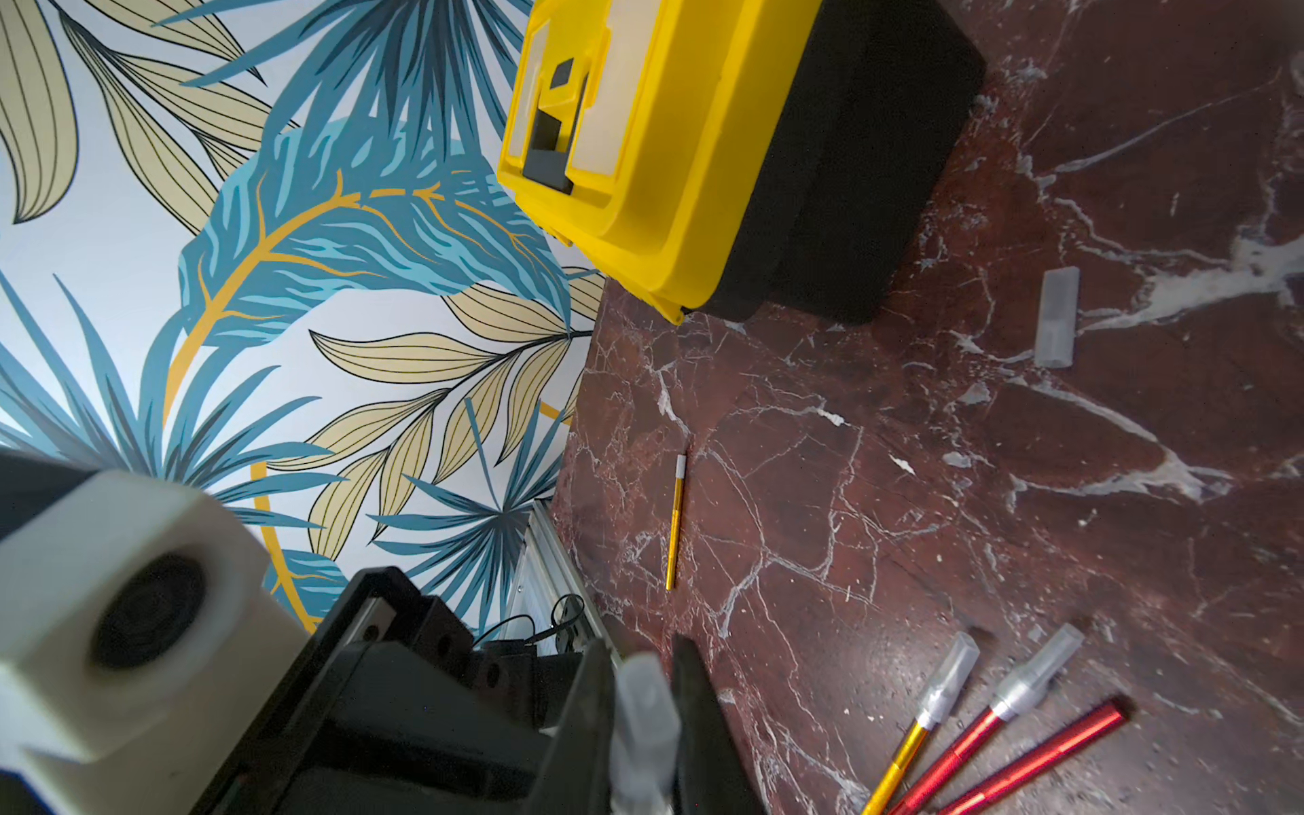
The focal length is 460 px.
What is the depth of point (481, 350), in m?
0.658
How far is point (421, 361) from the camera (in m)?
0.626
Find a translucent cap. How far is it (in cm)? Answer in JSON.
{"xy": [944, 686], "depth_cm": 21.7}
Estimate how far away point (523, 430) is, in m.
0.721
